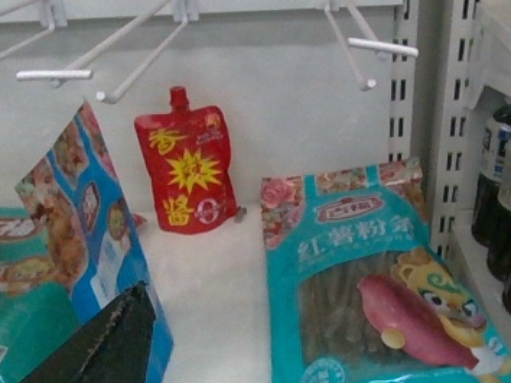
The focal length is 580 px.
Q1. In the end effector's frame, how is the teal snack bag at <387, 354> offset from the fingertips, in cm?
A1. right 3.7 cm, down 29.0 cm and forward 25.6 cm

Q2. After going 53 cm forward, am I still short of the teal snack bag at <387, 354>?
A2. no

